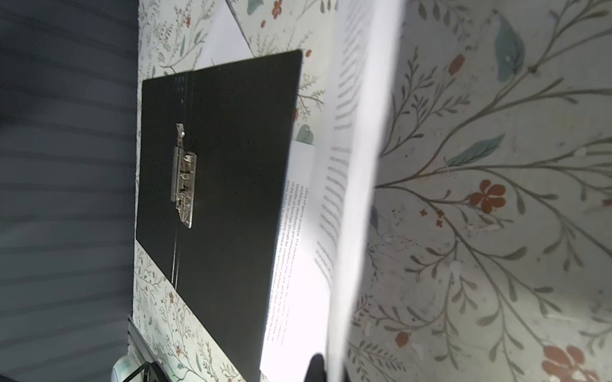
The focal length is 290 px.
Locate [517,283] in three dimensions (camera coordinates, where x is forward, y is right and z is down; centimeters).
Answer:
(12.4, 10.0, 4.1)

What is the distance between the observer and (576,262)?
0.357ft

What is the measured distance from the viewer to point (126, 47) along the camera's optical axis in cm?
68.6

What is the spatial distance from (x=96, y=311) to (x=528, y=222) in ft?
2.708

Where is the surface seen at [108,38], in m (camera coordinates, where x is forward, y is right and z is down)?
(0.665, -0.418, -0.302)

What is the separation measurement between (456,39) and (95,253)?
773 millimetres

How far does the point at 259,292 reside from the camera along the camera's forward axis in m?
0.283

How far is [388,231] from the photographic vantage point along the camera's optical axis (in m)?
0.178

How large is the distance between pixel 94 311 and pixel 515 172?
2.705 feet

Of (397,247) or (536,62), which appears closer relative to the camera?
(536,62)

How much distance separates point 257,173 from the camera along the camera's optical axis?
291mm

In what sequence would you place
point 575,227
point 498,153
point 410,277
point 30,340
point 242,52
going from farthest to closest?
point 30,340 > point 242,52 > point 410,277 > point 498,153 > point 575,227

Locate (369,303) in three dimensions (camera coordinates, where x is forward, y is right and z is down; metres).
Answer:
(0.187, 0.043, 0.072)

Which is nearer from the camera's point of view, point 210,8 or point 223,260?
point 223,260

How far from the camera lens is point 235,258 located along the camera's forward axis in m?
0.319

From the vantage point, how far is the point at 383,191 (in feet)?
0.599

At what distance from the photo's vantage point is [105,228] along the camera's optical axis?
26.47 inches

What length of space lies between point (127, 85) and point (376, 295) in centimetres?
73.1

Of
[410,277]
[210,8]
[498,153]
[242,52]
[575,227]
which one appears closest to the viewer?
[575,227]

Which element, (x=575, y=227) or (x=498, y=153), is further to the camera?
(x=498, y=153)

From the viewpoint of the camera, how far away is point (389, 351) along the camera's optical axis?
173mm

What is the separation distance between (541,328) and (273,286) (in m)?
0.205

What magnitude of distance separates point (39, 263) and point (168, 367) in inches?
13.90
